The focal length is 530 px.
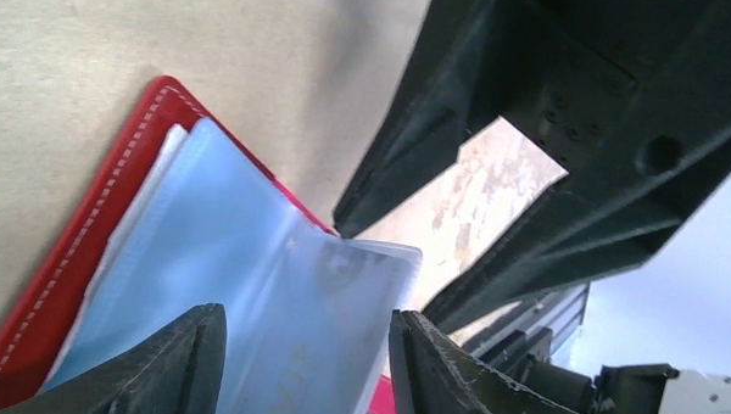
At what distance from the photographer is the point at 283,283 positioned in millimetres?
183

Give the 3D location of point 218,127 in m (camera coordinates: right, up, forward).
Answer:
(-0.047, 0.025, 0.167)

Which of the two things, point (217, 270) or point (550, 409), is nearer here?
point (550, 409)

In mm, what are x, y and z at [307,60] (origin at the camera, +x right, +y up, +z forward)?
(-22, 55, 200)

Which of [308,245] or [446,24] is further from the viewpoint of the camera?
[308,245]

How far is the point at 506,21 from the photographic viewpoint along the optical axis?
0.16m

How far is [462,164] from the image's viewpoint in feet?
1.10

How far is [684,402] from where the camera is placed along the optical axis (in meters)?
0.40

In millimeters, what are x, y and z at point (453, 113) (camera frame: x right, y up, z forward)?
(29, 30, 176)

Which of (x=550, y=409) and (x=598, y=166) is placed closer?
(x=550, y=409)

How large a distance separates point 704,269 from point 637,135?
66.8cm

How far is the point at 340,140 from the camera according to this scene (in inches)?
8.86

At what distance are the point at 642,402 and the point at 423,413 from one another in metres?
0.39

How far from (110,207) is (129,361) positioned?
0.190 ft

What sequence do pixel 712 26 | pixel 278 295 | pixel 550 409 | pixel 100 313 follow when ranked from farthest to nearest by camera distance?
pixel 278 295, pixel 100 313, pixel 712 26, pixel 550 409

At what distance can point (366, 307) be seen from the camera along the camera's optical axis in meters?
0.16

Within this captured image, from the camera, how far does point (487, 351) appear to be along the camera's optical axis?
0.46 meters

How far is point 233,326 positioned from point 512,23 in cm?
13.3

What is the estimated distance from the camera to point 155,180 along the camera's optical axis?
0.475 ft

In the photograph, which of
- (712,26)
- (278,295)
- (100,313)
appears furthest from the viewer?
(278,295)

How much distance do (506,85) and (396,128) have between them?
0.05 m

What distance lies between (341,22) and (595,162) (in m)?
0.12

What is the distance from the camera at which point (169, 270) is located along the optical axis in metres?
0.15
